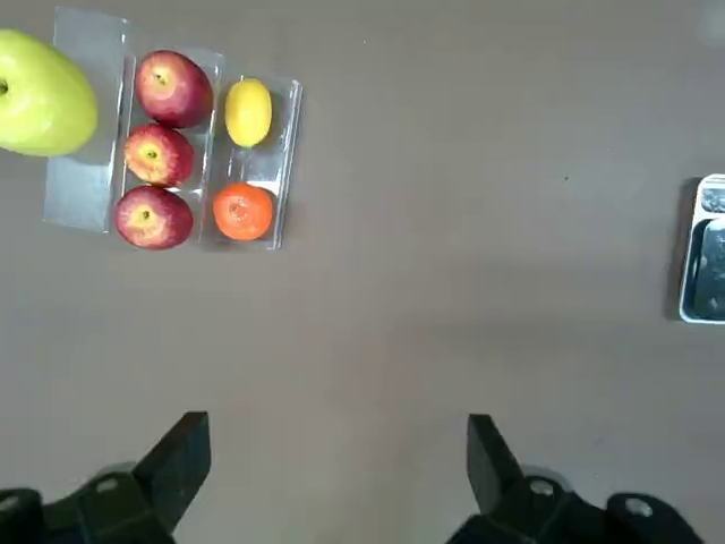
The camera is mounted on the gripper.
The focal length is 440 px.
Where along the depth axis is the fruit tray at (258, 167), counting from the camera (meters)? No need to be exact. It's roughly 0.62 m from the lens.
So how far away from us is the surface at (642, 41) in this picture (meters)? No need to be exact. Roughly 0.59 m from the viewpoint.
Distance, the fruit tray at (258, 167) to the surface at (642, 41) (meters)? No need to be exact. Around 0.55 m.
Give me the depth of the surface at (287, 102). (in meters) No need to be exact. Roughly 0.61 m.
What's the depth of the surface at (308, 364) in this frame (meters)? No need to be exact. 0.66 m from the camera.
